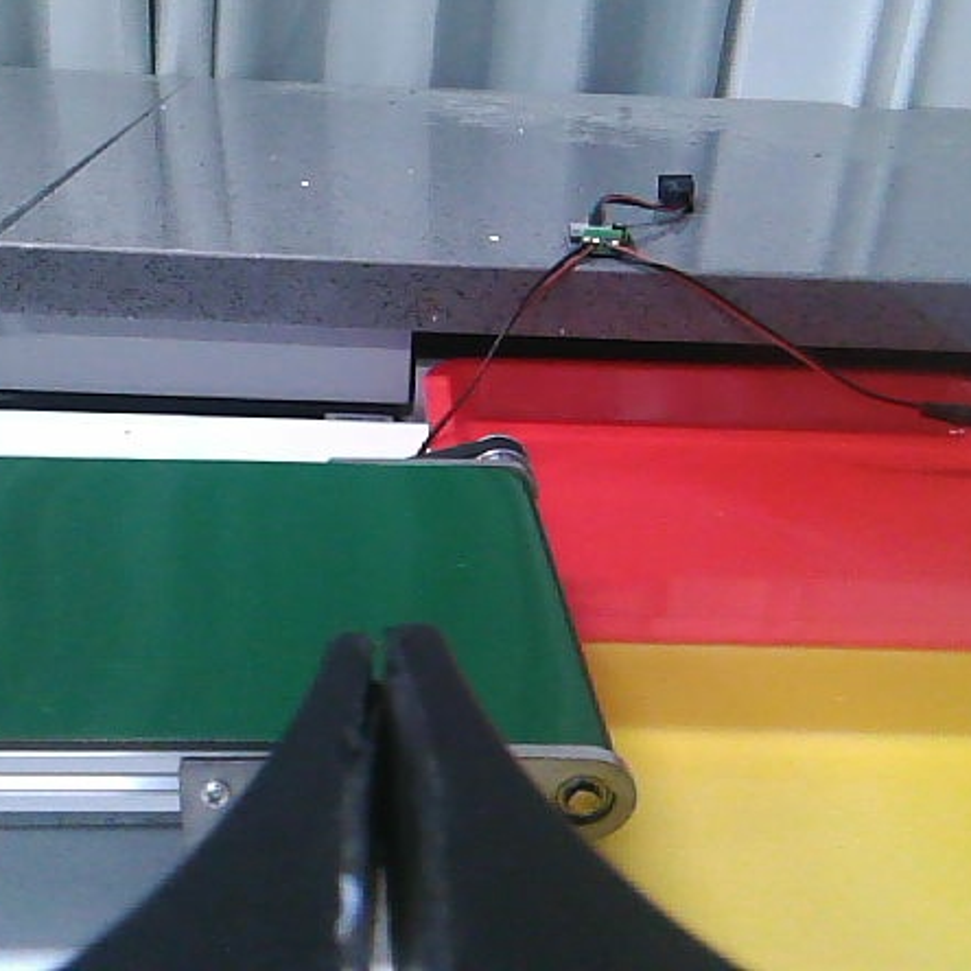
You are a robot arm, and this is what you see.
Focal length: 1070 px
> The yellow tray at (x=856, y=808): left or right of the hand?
Right
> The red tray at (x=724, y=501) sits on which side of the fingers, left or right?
Right
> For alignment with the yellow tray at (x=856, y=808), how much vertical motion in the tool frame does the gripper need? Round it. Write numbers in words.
Seventeen centimetres down
